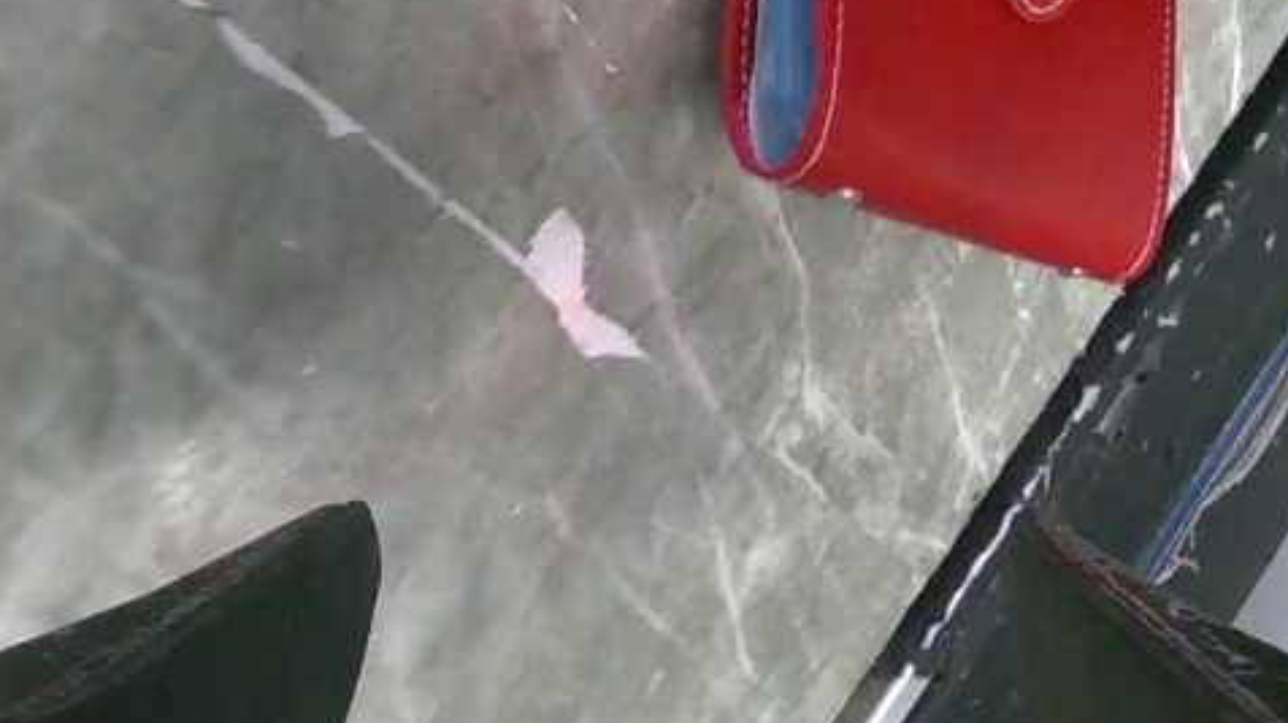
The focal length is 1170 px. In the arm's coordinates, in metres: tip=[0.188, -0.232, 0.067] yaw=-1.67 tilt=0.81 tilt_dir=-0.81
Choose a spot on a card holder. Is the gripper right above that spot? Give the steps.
Card holder: at (948, 39)
Going straight down, the gripper lands at: (490, 409)
Gap right in the picture ≈ 0.073 m
Gap up in the picture ≈ 0.062 m
Picture right, in the arm's axes = (cos(yaw), sin(yaw)) = (cos(-1.67), sin(-1.67)) = (-0.099, -0.995)
Picture up, in the arm's axes = (-sin(yaw), cos(yaw)) = (0.995, -0.099)
Move = gap right * picture right + gap up * picture up = 0.073 * (-0.099, -0.995) + 0.062 * (0.995, -0.099) = (0.054, -0.079) m
Target = tip + move = (0.188, -0.232) + (0.054, -0.079) = (0.242, -0.311) m
Length of the move = sqrt(0.054^2 + (-0.079)^2) = 0.096 m
Lined up (within 0.02 m)? 0.096 >= 0.02, so no
